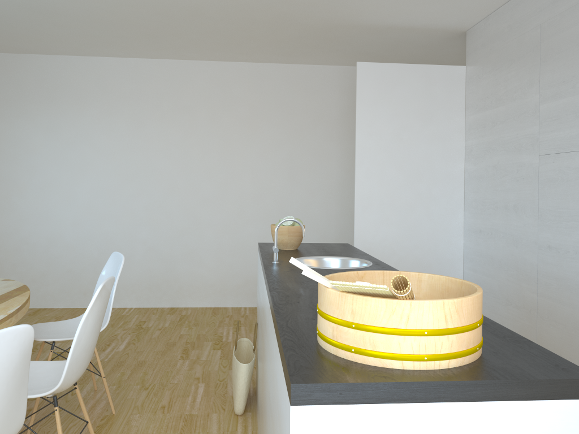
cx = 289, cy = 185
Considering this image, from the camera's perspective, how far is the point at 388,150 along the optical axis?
4274 millimetres

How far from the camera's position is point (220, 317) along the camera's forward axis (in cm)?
506

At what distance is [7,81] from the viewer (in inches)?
209

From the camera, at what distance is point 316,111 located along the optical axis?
5595mm

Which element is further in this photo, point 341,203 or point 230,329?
point 341,203

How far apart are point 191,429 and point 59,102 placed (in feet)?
13.0

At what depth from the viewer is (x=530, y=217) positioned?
3.32 meters

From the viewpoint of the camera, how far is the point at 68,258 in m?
5.35

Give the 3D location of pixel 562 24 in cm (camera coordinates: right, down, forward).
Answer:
(165, -97, 301)

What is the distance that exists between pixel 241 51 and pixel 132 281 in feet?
8.89

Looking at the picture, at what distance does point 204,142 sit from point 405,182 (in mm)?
2309

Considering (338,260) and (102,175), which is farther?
(102,175)

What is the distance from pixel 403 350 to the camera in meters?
0.99

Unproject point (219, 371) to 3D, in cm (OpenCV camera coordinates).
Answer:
(-50, 133, 356)

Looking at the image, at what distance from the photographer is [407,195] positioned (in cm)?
429

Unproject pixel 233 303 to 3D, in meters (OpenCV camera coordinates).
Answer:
(-0.62, 1.29, 5.50)

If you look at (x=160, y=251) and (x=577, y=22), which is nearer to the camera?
(x=577, y=22)

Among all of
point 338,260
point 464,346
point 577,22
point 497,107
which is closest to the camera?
point 464,346

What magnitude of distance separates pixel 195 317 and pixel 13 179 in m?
2.43

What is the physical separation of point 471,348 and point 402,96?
3.48 meters

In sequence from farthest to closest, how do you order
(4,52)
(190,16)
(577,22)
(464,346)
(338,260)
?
(4,52)
(190,16)
(577,22)
(338,260)
(464,346)

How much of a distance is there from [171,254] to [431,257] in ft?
9.06

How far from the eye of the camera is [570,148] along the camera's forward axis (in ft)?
9.60
